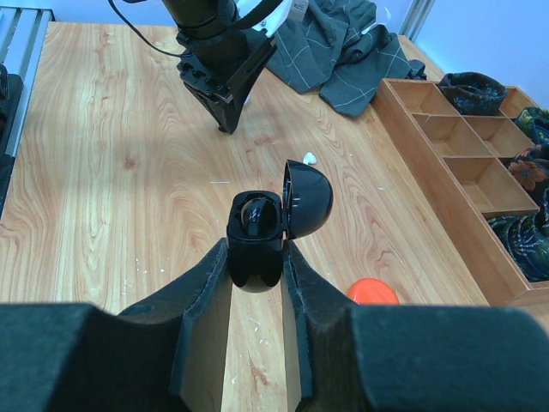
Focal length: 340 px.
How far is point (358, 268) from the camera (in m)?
0.34
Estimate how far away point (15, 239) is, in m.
0.30
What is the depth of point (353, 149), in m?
0.46
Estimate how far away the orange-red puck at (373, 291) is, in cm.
31.8
